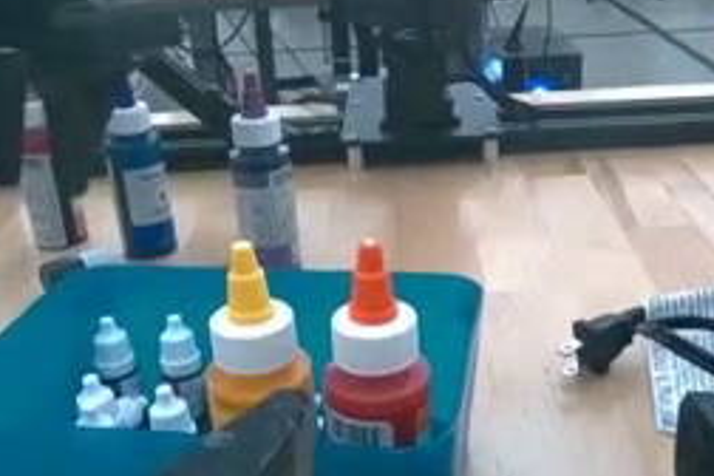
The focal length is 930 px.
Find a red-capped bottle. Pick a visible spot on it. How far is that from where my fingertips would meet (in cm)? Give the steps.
Where the fingertips would meet: pixel (500, 466), depth: about 10.9 cm
Red-capped bottle: pixel (378, 386), depth: about 27.0 cm
Forward = object depth - fingertip depth = 27.0 - 10.9 = 16.1 cm
Right of the fingertips: about -2.0 cm
Down from the fingertips: about 0.4 cm
Straight-line distance = sqrt(forward^2 + right^2 + down^2) = sqrt(16.1^2 + (-2.0)^2 + 0.4^2) = 16.2 cm
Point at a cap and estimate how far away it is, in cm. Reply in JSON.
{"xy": [378, 321], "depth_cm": 27.2}
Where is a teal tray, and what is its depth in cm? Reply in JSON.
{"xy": [49, 471], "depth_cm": 29.8}
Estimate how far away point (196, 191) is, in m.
0.70
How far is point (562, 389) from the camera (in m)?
0.42
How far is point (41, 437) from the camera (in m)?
0.29
